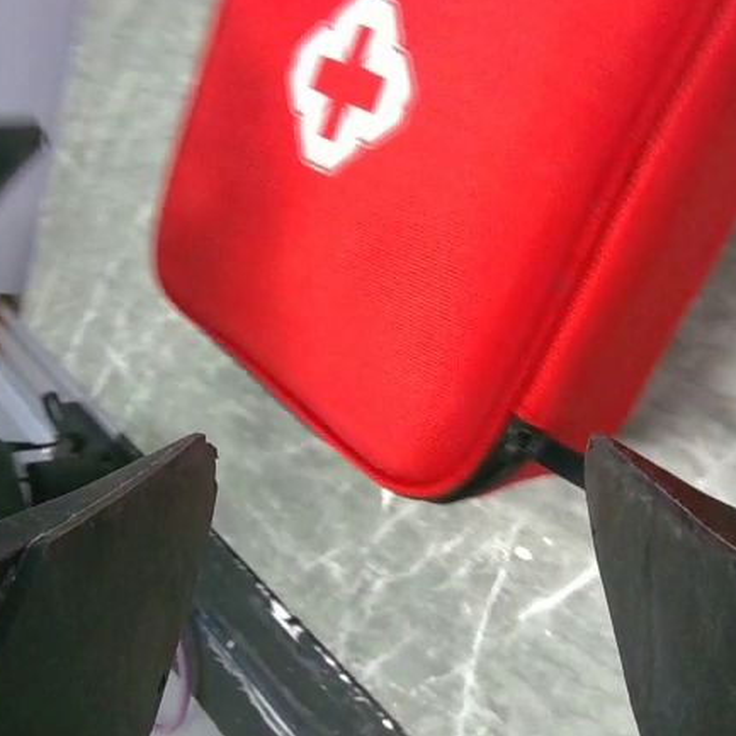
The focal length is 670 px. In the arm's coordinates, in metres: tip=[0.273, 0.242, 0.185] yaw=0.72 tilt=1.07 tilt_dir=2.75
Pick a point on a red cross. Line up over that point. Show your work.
Red cross: pixel (347, 82)
Going straight down, the gripper lands at: (668, 422)
Gap right in the image ≈ -0.079 m
Gap up in the image ≈ 0.129 m
Image right, in the arm's axes = (cos(yaw), sin(yaw)) = (cos(0.72), sin(0.72)) = (0.752, 0.659)
Image up, in the arm's axes = (-sin(yaw), cos(yaw)) = (-0.659, 0.752)
Move = gap right · image right + gap up · image up = -0.079 · (0.752, 0.659) + 0.129 · (-0.659, 0.752) = (-0.144, 0.045) m
Target = tip + move = (0.273, 0.242) + (-0.144, 0.045) = (0.129, 0.287) m
Distance to move = √((-0.144)² + 0.045²) = 0.151 m
Already lined up (within 0.02 m)? 0.151 ≥ 0.02, so no
